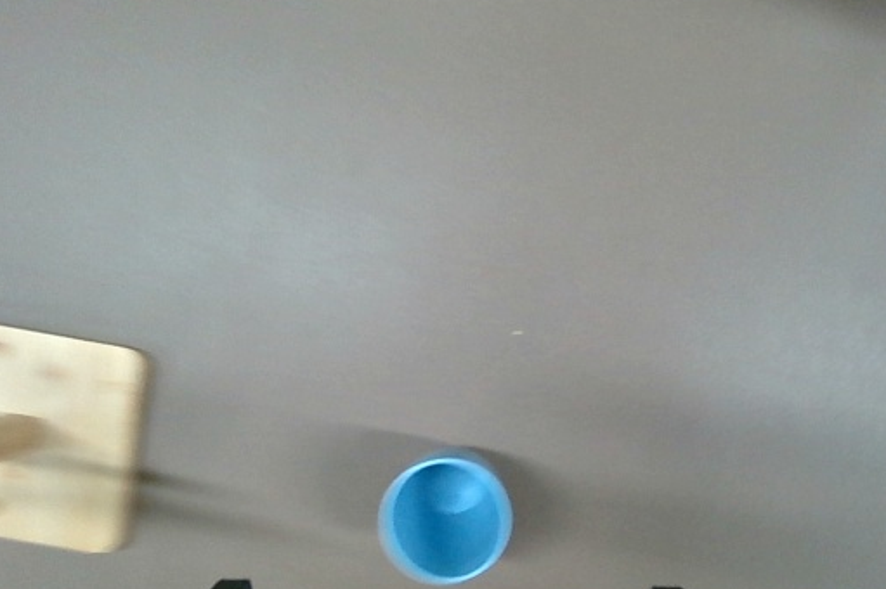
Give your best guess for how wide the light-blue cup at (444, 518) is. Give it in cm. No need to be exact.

9 cm

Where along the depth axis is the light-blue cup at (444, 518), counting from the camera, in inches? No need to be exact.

20 in

